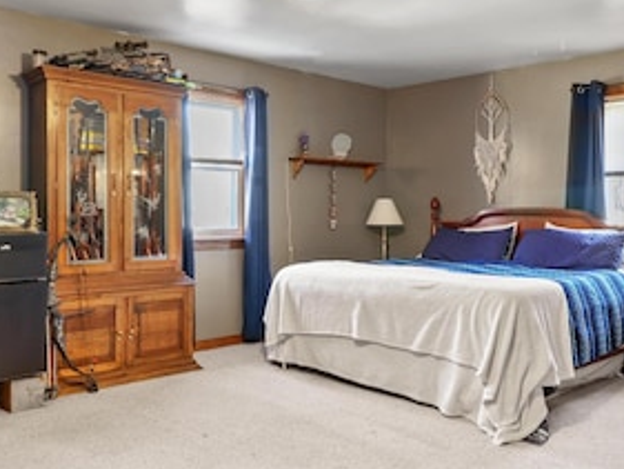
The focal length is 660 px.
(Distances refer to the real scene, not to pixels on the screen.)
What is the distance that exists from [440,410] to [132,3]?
3111 millimetres

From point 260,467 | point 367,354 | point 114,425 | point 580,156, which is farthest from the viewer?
point 580,156

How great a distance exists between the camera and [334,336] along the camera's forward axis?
4.52 m

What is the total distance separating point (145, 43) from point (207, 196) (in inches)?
60.4

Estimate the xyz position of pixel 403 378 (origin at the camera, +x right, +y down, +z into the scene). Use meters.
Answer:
(0.55, 0.87, 4.11)

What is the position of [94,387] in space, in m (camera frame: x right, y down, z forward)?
(-1.38, 0.96, 4.25)

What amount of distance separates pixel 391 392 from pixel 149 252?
1930 millimetres

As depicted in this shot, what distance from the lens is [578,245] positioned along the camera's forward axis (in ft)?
16.6

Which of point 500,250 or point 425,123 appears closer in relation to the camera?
point 500,250

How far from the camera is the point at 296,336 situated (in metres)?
4.80

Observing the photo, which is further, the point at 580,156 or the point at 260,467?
the point at 580,156

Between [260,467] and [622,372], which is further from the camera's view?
[622,372]

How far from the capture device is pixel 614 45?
17.1 ft

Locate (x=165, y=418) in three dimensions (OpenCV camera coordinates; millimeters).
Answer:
(-810, 1009, 3712)

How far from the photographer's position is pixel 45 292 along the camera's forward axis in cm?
395

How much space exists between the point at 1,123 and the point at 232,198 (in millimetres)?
2087

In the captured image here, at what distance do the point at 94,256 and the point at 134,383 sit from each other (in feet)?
2.89

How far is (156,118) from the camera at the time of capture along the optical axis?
15.4ft

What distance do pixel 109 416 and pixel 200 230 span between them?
7.09 ft

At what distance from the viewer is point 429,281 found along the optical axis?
4.01m

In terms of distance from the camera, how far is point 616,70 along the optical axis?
537 cm

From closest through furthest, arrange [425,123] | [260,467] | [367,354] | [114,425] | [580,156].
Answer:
[260,467]
[114,425]
[367,354]
[580,156]
[425,123]

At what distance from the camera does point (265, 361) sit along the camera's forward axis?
511cm
